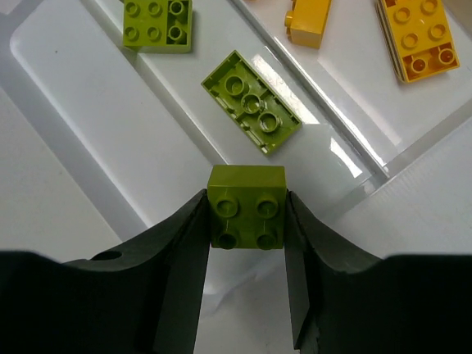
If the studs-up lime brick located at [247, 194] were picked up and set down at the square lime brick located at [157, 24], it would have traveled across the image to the left.
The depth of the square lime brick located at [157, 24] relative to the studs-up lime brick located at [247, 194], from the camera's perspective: farther.
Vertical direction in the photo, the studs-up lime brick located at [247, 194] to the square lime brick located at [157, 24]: up.
